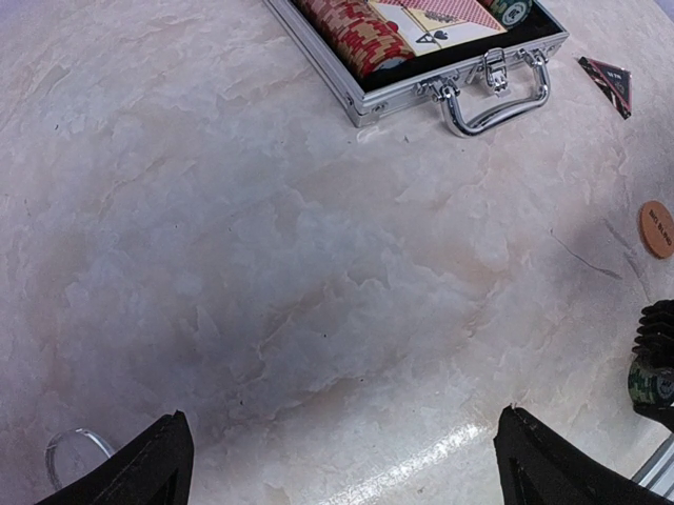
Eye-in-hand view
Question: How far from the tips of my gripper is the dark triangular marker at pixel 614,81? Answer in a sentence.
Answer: Distance from the claw tips to the dark triangular marker at pixel 614,81 is estimated at 361 mm.

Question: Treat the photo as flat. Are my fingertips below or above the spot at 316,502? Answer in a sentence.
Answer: In the photo, the fingertips are above the spot at 316,502.

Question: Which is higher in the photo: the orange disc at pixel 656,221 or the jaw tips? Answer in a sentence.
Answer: The orange disc at pixel 656,221 is higher in the photo.

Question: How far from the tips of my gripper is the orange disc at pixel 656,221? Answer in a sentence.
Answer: Distance from the claw tips to the orange disc at pixel 656,221 is estimated at 298 mm.

